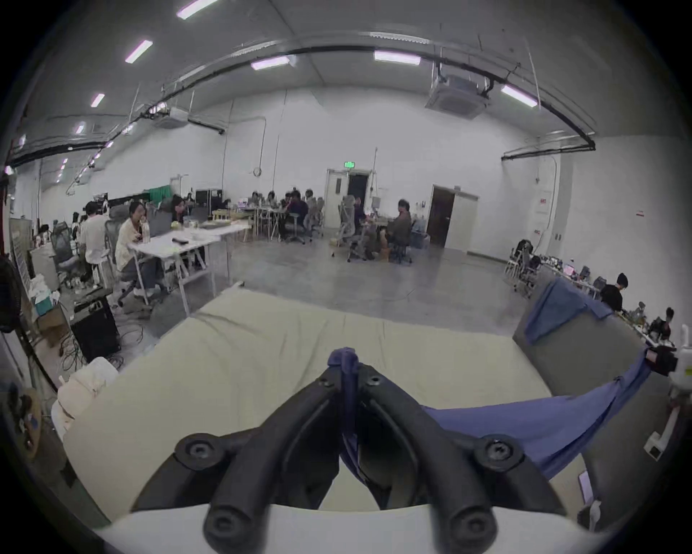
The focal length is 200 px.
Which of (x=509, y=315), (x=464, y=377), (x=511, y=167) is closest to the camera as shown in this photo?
(x=464, y=377)

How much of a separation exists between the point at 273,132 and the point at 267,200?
118.21 inches

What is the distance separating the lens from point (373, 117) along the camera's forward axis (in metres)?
5.370

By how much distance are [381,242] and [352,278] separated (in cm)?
133.2

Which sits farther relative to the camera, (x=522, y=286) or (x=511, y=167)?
(x=511, y=167)

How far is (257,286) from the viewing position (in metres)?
2.501

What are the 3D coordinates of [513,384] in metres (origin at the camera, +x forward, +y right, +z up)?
(0.691, 0.814, -0.522)

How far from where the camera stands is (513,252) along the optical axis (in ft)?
16.777

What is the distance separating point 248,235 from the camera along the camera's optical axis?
4613 millimetres

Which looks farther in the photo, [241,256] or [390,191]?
[390,191]

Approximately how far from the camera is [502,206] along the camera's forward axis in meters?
5.653

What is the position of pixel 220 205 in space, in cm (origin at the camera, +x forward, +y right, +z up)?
(677.1, -492.5, 284.7)

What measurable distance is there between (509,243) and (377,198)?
17.227 ft

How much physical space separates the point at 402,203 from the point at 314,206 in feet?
6.698

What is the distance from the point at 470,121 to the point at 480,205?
9.945ft

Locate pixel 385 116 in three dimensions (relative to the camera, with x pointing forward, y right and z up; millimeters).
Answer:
(5297, 1289, 5278)

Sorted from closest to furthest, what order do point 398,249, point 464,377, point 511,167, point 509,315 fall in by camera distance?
point 464,377 → point 509,315 → point 398,249 → point 511,167

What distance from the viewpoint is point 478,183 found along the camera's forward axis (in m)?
5.570

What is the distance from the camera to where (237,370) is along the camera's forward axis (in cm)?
67.7

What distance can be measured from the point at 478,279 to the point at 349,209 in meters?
3.214

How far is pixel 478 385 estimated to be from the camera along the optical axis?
71.6 centimetres

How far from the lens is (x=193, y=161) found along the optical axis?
6.504 metres
